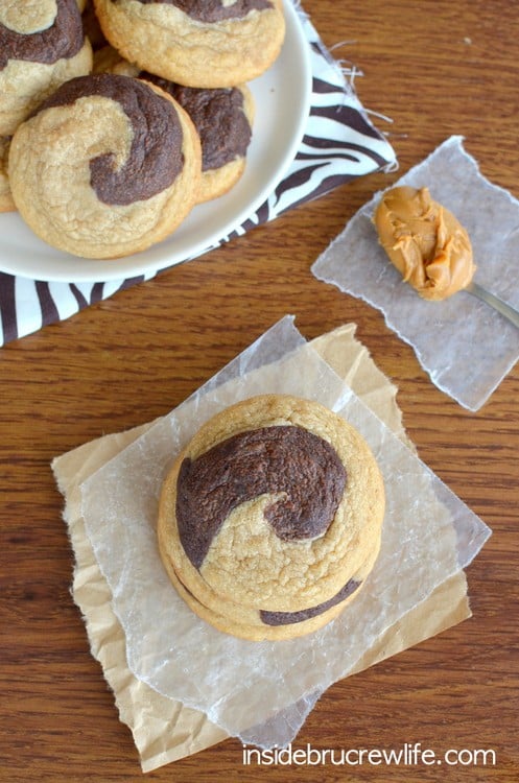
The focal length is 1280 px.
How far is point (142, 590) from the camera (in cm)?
46.9
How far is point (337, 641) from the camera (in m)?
0.468
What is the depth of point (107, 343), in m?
0.501
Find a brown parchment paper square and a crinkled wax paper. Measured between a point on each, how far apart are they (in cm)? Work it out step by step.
Brown parchment paper square: at (105, 631), depth ≈ 46.7 cm
Crinkled wax paper: at (215, 656), depth ≈ 46.4 cm
Gap across the image ≈ 4.1 cm
Depth gap = 46.7 − 46.4 = 0.3 cm
Straight-line distance = √(gap across the image² + depth gap²) = √(4.1² + 0.3²) = 4.1 cm
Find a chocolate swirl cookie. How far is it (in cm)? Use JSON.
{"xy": [270, 518], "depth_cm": 43.3}
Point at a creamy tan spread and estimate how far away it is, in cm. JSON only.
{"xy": [424, 242], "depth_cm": 49.8}
